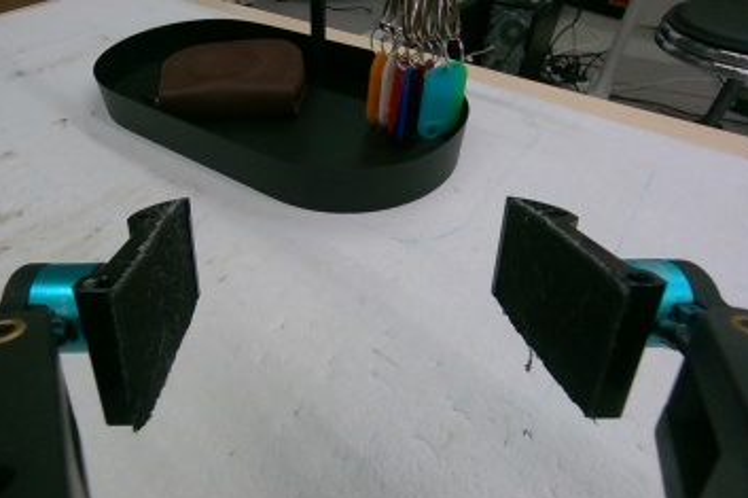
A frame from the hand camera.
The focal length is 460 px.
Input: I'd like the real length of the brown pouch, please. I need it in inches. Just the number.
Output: 4.1
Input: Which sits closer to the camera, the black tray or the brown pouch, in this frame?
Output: black tray
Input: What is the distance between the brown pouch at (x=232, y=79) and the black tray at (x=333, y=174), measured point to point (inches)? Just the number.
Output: 5.4
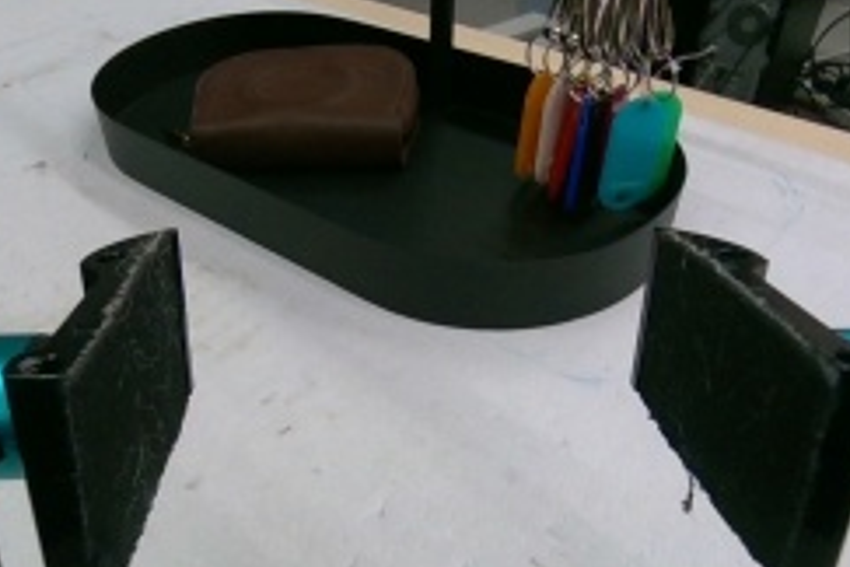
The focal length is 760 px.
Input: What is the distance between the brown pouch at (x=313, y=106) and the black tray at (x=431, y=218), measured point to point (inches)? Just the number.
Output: 3.1
